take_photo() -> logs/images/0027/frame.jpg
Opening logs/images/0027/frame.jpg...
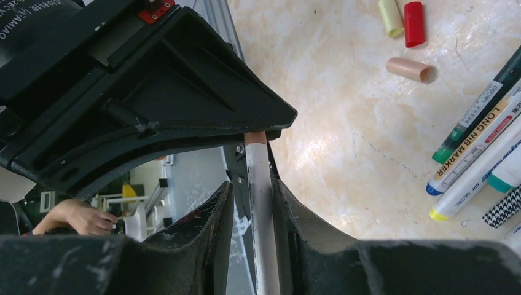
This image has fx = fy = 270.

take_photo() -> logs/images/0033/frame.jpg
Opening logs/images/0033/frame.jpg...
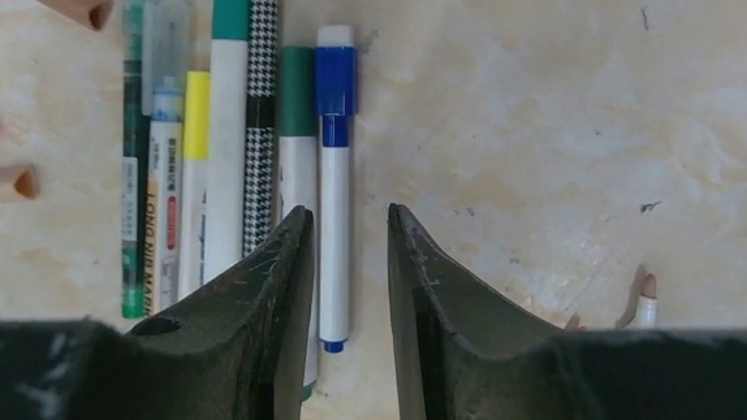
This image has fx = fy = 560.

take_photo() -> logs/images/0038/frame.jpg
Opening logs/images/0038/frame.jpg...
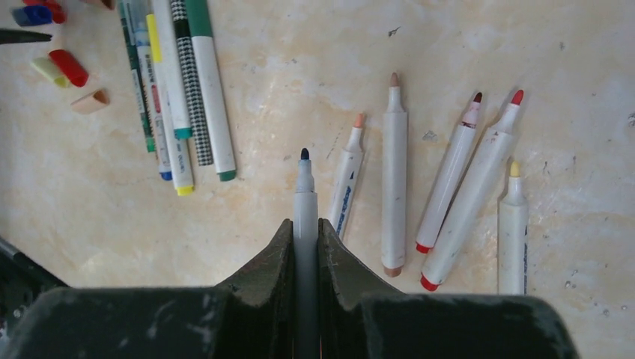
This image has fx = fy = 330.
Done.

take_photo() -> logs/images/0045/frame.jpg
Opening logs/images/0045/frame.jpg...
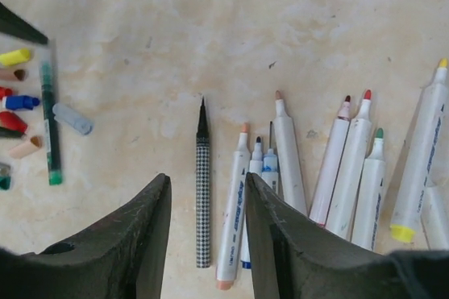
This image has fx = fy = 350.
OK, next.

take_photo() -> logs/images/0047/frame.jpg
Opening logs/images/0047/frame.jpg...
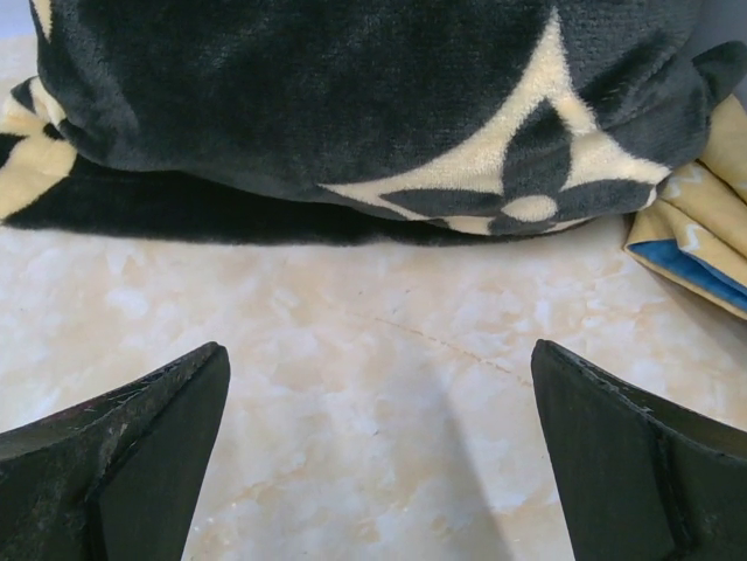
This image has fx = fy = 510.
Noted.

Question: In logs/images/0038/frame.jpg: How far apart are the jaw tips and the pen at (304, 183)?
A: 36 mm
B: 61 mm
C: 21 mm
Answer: A

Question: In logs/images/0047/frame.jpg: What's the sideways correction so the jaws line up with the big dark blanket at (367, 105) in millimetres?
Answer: left 6 mm

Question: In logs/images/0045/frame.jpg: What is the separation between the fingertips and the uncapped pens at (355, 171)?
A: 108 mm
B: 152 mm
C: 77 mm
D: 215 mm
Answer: A

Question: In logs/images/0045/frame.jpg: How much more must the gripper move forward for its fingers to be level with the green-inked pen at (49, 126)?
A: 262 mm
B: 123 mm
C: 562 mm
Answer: B

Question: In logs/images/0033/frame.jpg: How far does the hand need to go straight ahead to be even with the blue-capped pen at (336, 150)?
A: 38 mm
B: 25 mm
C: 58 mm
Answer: A

